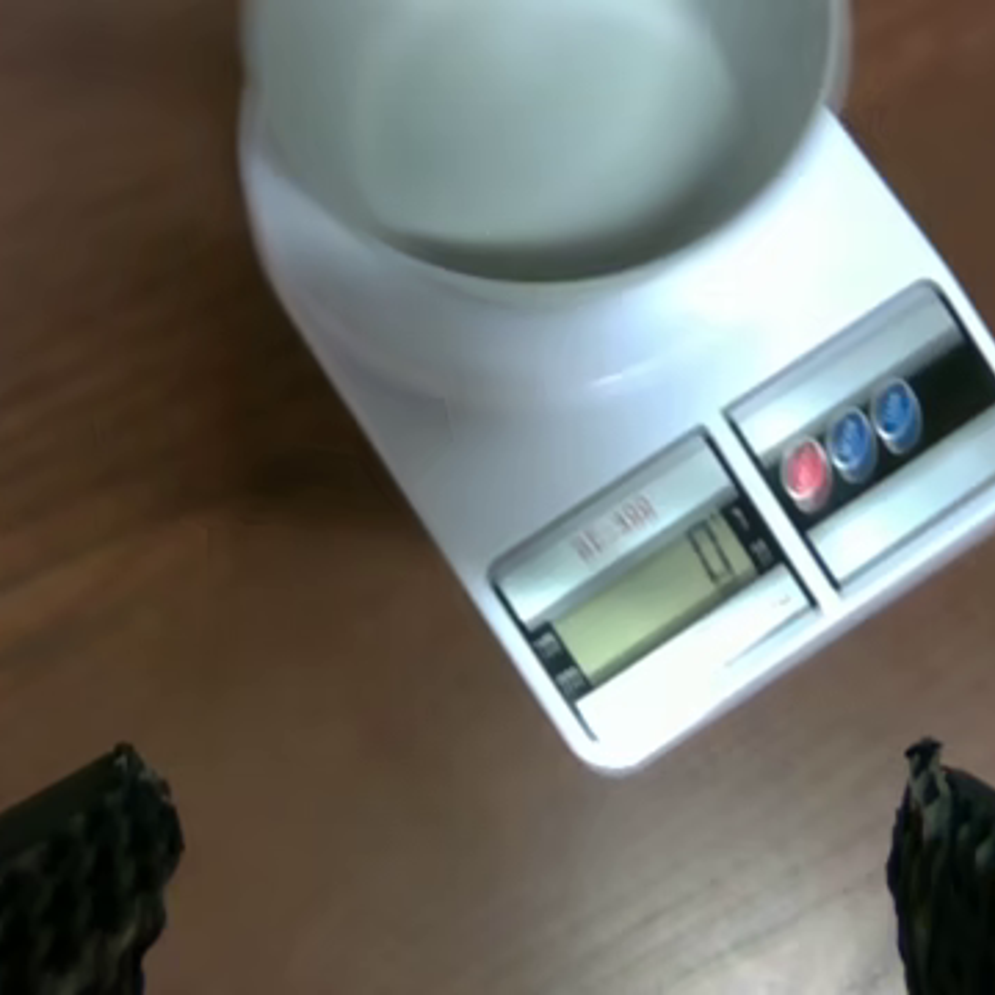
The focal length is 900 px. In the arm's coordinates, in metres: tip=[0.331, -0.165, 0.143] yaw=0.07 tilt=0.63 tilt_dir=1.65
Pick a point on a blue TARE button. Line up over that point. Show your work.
Blue TARE button: pixel (894, 404)
Going straight down, the gripper lands at: (540, 719)
Offset right in the picture ≈ 0.093 m
Offset up in the picture ≈ 0.083 m
Picture right, in the arm's axes = (cos(yaw), sin(yaw)) = (cos(0.07), sin(0.07)) = (0.998, 0.070)
Picture up, in the arm's axes = (-sin(yaw), cos(yaw)) = (-0.070, 0.998)
Move = offset right · picture right + offset up · picture up = 0.093 · (0.998, 0.070) + 0.083 · (-0.070, 0.998) = (0.087, 0.089) m
New position = tip + move = (0.331, -0.165) + (0.087, 0.089) = (0.418, -0.076) m
Length of the move = √(0.087² + 0.089²) = 0.124 m
Lined up to begin with (within 0.02 m)? 0.124 ≥ 0.02, so no
